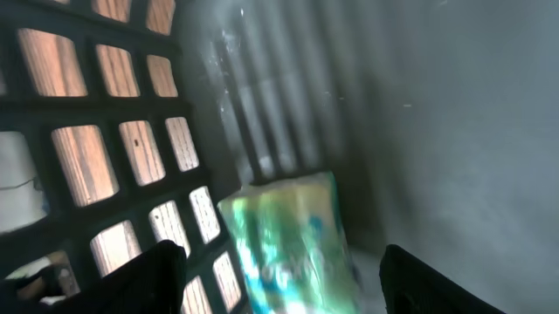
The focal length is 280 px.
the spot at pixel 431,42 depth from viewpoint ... 11.9 cm.
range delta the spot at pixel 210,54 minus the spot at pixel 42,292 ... 7.2 cm.
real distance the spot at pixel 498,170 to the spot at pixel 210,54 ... 14.5 cm.
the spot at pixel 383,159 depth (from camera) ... 13.3 cm.
